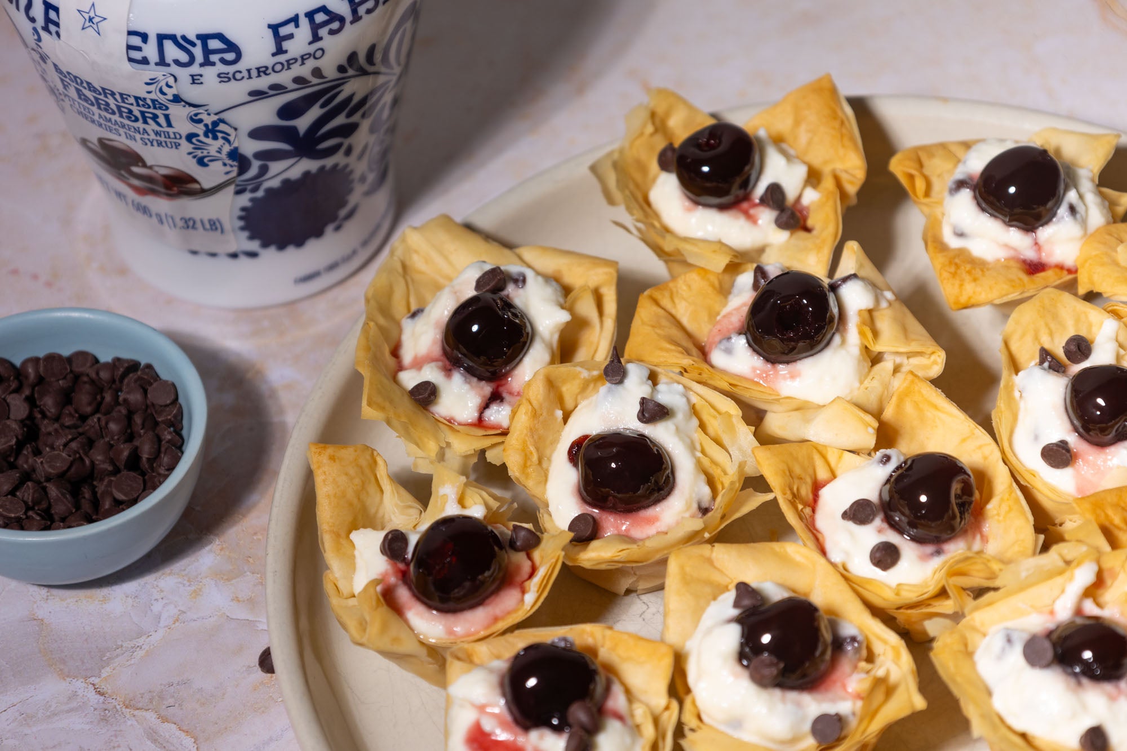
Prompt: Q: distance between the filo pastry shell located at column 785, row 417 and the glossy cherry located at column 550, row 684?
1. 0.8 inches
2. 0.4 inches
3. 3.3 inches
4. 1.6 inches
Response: 3

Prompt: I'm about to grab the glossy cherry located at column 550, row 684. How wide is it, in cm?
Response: 1.8 centimetres

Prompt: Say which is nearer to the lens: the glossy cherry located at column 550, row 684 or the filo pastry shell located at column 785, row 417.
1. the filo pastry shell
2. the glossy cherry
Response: 2

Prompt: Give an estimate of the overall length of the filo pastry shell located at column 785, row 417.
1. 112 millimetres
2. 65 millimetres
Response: 2

